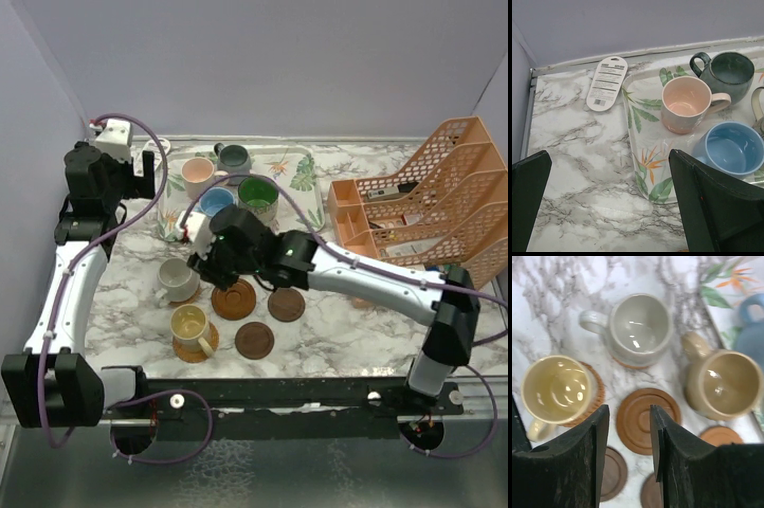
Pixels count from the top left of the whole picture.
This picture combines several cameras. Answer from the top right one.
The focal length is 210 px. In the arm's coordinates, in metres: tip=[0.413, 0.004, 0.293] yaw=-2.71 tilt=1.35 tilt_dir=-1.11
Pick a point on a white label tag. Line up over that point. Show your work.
White label tag: pixel (605, 84)
Going straight down, the gripper lands at: (632, 203)
Gap right in the image ≈ -0.054 m
Gap up in the image ≈ 0.272 m
Image right, in the arm's axes = (cos(yaw), sin(yaw)) = (cos(-2.71), sin(-2.71)) = (-0.908, -0.418)
Image up, in the arm's axes = (-sin(yaw), cos(yaw)) = (0.418, -0.908)
Move = gap right × image right + gap up × image up = -0.054 × (-0.908, -0.418) + 0.272 × (0.418, -0.908) = (0.163, -0.224) m
Goal = tip + move = (0.413, 0.004) + (0.163, -0.224) = (0.576, -0.220) m
Distance to move = √(0.163² + (-0.224)²) = 0.277 m
Lined up already (within 0.02 m)? 0.277 ≥ 0.02, so no
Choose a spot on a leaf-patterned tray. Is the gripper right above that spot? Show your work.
Leaf-patterned tray: pixel (647, 158)
Going straight down, the gripper lands at: (632, 203)
Gap right in the image ≈ 0.033 m
Gap up in the image ≈ 0.088 m
Image right, in the arm's axes = (cos(yaw), sin(yaw)) = (cos(-2.71), sin(-2.71)) = (-0.908, -0.418)
Image up, in the arm's axes = (-sin(yaw), cos(yaw)) = (0.418, -0.908)
Move = gap right × image right + gap up × image up = 0.033 × (-0.908, -0.418) + 0.088 × (0.418, -0.908) = (0.007, -0.094) m
Goal = tip + move = (0.413, 0.004) + (0.007, -0.094) = (0.420, -0.090) m
Distance to move = √(0.007² + (-0.094)²) = 0.094 m
Lined up (within 0.02 m)? 0.094 ≥ 0.02, so no
